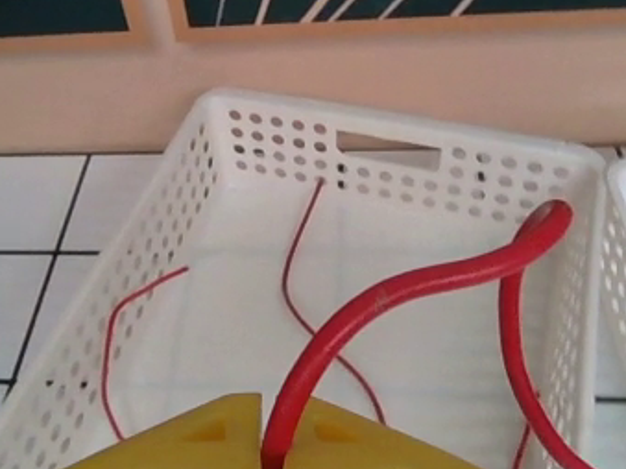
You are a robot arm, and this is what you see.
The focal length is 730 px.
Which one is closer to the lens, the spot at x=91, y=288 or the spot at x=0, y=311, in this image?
The spot at x=91, y=288

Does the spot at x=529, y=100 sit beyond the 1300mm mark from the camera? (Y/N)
N

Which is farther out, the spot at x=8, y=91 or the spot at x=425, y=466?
The spot at x=8, y=91

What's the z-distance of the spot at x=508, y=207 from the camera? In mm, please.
Approximately 470mm

